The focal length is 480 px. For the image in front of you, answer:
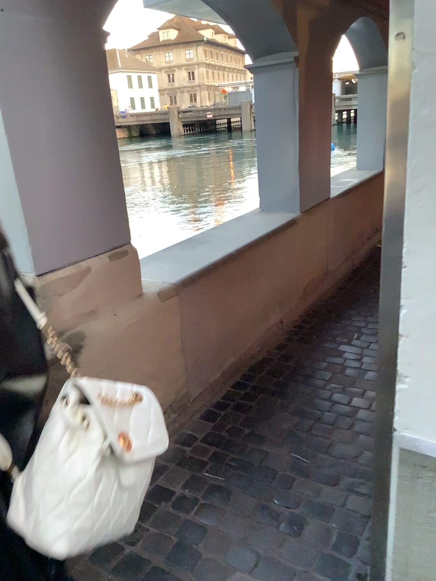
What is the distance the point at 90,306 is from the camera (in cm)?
175

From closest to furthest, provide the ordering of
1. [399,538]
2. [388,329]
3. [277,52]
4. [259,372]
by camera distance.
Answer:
1. [388,329]
2. [399,538]
3. [259,372]
4. [277,52]

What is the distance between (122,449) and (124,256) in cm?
119

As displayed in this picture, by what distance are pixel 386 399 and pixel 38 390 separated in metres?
0.68

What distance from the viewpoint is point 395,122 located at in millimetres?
824

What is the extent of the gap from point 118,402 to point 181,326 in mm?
1335

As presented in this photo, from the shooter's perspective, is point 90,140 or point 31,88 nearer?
point 31,88

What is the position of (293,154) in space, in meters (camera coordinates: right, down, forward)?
(0.49, -0.84, 3.12)

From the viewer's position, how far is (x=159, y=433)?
0.86 m

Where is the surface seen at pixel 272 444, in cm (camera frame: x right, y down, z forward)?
(24, 69, 207)

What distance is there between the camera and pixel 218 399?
2436 mm

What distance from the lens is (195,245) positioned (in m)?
2.63

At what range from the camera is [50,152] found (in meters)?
1.54

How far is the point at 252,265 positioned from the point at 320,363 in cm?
67

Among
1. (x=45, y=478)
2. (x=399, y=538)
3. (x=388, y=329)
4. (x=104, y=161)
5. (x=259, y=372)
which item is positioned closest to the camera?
(x=45, y=478)

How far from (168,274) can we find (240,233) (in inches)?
29.6

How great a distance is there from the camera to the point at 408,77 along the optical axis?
2.61ft

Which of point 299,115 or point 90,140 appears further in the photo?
point 299,115

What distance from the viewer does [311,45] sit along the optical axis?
9.87 feet

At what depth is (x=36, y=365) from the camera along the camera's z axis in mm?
995

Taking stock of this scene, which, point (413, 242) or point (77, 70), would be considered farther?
point (77, 70)

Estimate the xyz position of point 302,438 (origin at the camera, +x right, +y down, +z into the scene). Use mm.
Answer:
(368, 667, 2096)

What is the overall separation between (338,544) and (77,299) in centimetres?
119
